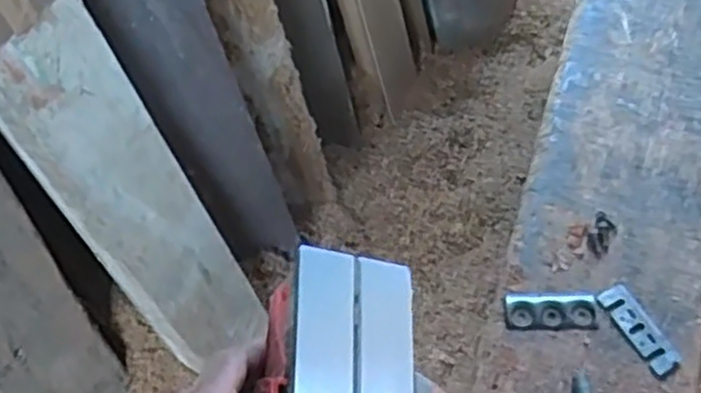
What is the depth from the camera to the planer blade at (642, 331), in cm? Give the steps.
Edges: (608, 289), (673, 372)
True span across the view ~ 9.2 cm
Apparent span = sqrt((673 - 608)**2 + (372 - 289)**2) = 105 px
Focal length ~ 750 px
Distance from the camera = focal length * true span / apparent span = 750 * 9.2 / 105 = 65.7 cm
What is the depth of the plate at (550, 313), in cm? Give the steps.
Edges: (504, 311), (596, 311)
True span across the view ~ 8.2 cm
Apparent span = 596 - 504 = 92 px
Distance from the camera = focal length * true span / apparent span = 750 * 8.2 / 92 = 66.8 cm
